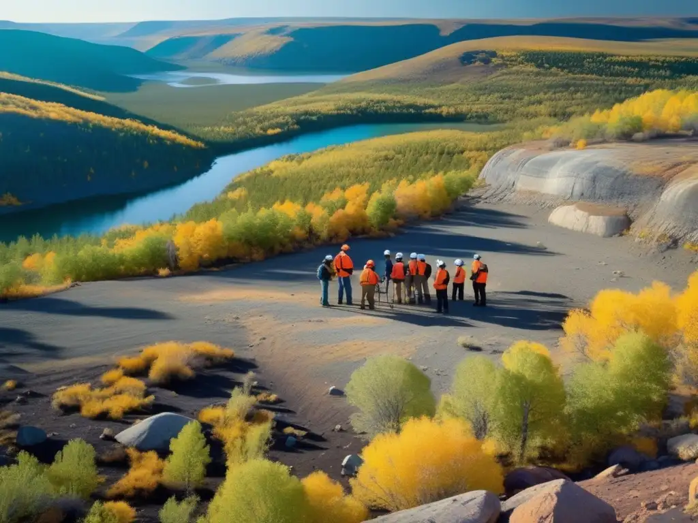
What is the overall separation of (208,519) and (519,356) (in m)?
5.22

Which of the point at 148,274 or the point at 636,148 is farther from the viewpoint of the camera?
the point at 636,148

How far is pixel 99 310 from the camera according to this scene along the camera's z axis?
18797mm

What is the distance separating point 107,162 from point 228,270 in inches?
1611

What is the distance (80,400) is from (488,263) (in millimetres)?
15293

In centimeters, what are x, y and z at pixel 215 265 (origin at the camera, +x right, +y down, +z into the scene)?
(-514, 17, 2603)

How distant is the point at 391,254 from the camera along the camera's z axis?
86.2 feet

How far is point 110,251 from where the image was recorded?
25141 mm

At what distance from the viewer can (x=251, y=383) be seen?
13.3 meters

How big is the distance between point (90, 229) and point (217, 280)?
2482 cm

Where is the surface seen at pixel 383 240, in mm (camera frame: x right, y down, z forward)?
(1481, -894, 29016)

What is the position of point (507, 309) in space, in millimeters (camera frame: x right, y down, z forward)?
(4203, 1275, 17891)

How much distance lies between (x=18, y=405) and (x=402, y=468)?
7.80 metres

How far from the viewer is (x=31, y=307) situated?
19.0m

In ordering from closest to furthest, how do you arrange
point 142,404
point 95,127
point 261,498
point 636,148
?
point 261,498 < point 142,404 < point 636,148 < point 95,127

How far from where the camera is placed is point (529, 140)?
141 ft

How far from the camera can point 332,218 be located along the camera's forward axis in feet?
97.0

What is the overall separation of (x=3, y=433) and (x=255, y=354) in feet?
19.0

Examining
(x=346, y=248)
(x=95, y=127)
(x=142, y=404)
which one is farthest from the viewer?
(x=95, y=127)

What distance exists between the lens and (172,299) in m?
20.4

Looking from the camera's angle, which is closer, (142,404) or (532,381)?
(532,381)

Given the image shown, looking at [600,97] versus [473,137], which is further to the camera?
[600,97]

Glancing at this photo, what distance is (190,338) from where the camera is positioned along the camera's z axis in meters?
16.5
